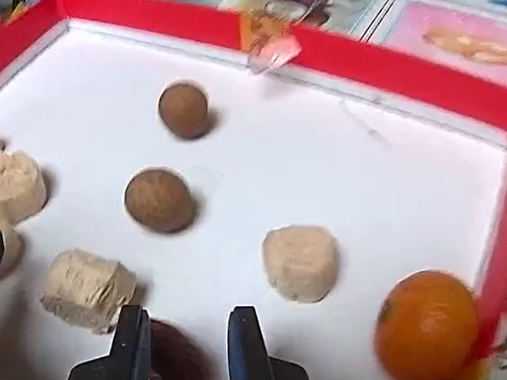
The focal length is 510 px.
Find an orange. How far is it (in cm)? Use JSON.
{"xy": [428, 324], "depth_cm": 11.4}
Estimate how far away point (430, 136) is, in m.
0.189
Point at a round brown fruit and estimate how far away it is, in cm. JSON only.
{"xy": [186, 113], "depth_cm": 20.1}
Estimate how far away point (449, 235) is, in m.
0.160
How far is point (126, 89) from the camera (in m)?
0.243
